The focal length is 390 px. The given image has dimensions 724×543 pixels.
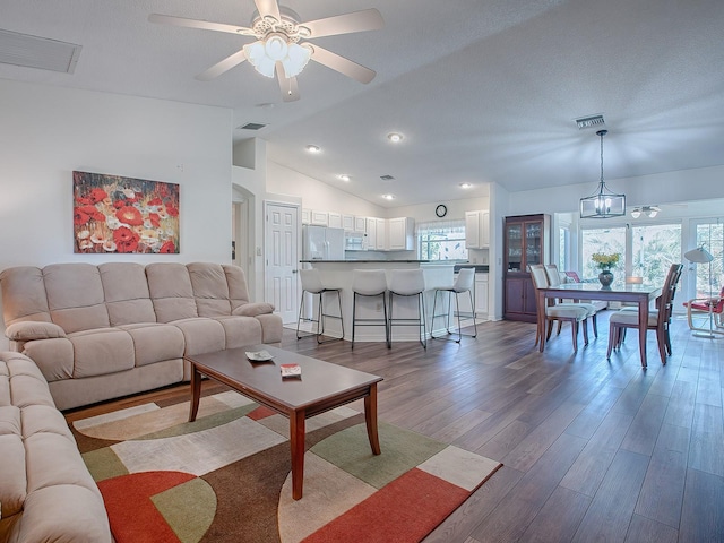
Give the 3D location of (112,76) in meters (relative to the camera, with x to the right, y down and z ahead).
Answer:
(-2.28, -1.79, 3.57)

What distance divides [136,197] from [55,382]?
6.88 feet

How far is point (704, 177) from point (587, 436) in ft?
17.0

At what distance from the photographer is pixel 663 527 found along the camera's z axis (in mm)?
1546

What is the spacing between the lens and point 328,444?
225 centimetres

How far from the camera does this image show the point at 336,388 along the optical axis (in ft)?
6.29

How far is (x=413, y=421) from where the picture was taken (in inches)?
101

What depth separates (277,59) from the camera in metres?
2.23

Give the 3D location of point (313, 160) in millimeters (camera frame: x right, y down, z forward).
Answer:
(-811, -1879, 6574)

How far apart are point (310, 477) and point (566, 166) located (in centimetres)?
583

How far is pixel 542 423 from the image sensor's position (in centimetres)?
253

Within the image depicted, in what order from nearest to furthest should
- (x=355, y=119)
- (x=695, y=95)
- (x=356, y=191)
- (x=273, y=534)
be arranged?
(x=273, y=534) < (x=695, y=95) < (x=355, y=119) < (x=356, y=191)

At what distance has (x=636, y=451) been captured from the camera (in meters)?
2.15

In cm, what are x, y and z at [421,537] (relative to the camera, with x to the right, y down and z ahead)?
(23, 101, 149)

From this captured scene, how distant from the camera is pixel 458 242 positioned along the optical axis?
8.00 m

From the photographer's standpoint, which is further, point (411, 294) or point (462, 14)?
point (411, 294)

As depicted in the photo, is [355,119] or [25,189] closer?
[25,189]

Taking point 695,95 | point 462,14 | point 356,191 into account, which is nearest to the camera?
point 462,14

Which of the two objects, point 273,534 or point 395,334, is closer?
point 273,534

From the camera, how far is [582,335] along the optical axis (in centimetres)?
566

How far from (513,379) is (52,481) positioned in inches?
128

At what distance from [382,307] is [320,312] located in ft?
3.19

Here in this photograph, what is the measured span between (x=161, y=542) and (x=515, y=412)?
2215mm
